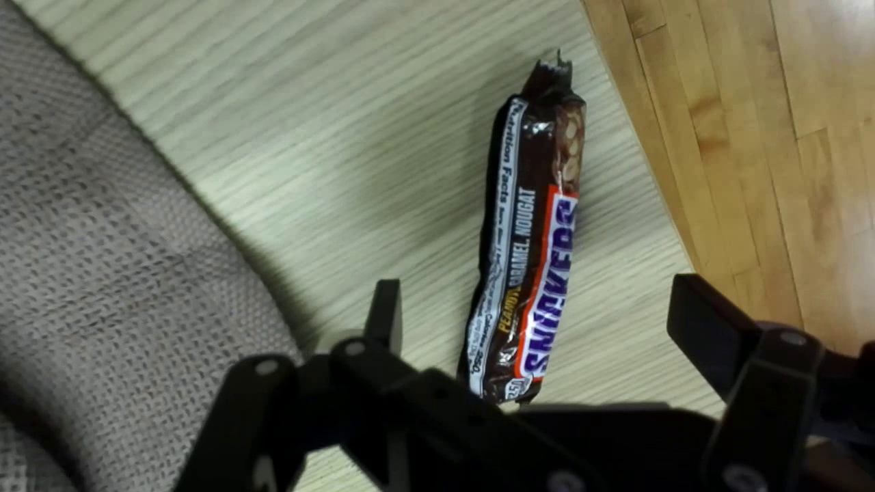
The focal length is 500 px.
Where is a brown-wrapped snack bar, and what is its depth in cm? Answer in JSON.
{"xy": [536, 147], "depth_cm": 15.8}
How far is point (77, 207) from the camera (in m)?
0.177
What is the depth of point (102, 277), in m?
0.186
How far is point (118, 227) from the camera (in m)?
0.181
